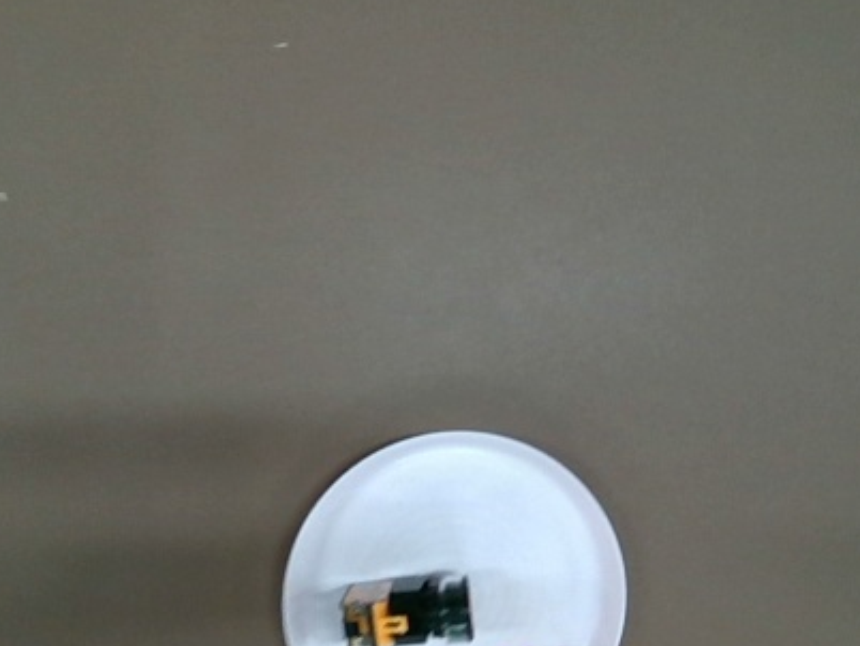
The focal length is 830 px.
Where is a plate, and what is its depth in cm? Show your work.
Location: (480, 505)
Edge pixels: (283, 601), (623, 601)
Size in the image = 623 - 283 = 340 px
Actual size: about 18.6 cm
Depth = focal length * actual size / size in the image = 830 * 18.6 / 340 = 45.4 cm
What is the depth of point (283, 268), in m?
0.446
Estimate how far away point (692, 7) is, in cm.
45.3
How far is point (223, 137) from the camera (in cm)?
44.0
